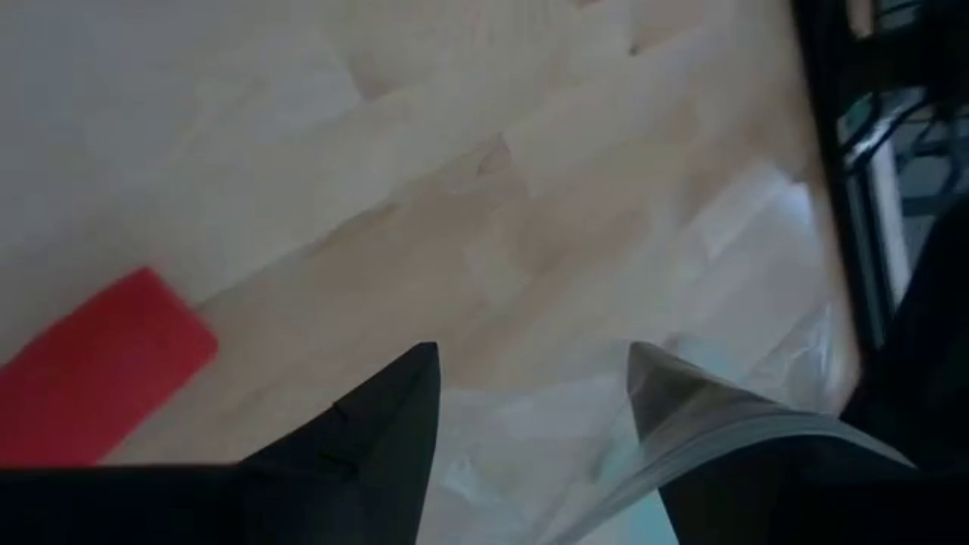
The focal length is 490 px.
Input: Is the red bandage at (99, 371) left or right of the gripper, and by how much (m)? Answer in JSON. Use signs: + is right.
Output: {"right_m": -0.151}
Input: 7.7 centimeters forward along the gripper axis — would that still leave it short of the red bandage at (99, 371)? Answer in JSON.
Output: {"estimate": false}
